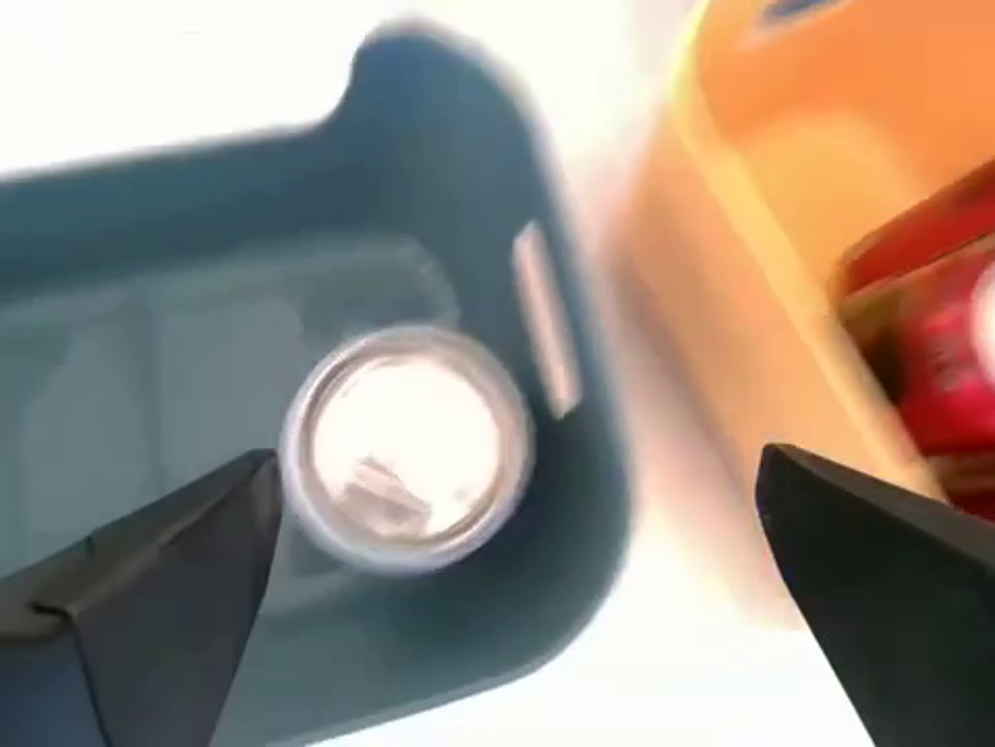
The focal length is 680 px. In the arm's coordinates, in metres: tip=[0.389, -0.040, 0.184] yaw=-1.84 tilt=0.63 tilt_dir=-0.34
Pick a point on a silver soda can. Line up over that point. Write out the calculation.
Silver soda can: at (407, 436)
Going straight down, the gripper lands at: (492, 510)
Error right in the picture ~ -0.021 m
Error up in the picture ~ 0.017 m
Picture right, in the arm's axes = (cos(yaw), sin(yaw)) = (cos(-1.84), sin(-1.84)) = (-0.266, -0.964)
Picture up, in the arm's axes = (-sin(yaw), cos(yaw)) = (0.964, -0.266)
Move = error right * picture right + error up * picture up = -0.021 * (-0.266, -0.964) + 0.017 * (0.964, -0.266) = (0.022, 0.016) m
Target = tip + move = (0.389, -0.040) + (0.022, 0.016) = (0.411, -0.024) m
Distance to move = sqrt(0.022**2 + 0.016**2) = 0.027 m
Lined up to begin with (within 0.02 m)? 0.027 >= 0.02, so no
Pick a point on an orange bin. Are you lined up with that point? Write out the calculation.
Orange bin: at (844, 104)
Going straight down, the gripper lands at: (492, 510)
Error right in the picture ~ 0.182 m
Error up in the picture ~ 0.200 m
Picture right, in the arm's axes = (cos(yaw), sin(yaw)) = (cos(-1.84), sin(-1.84)) = (-0.266, -0.964)
Picture up, in the arm's axes = (-sin(yaw), cos(yaw)) = (0.964, -0.266)
Move = error right * picture right + error up * picture up = 0.182 * (-0.266, -0.964) + 0.200 * (0.964, -0.266) = (0.144, -0.229) m
Target = tip + move = (0.389, -0.040) + (0.144, -0.229) = (0.533, -0.269) m
Distance to move = sqrt(0.144**2 + (-0.229)**2) = 0.271 m
Lined up (within 0.02 m)? 0.271 >= 0.02, so no
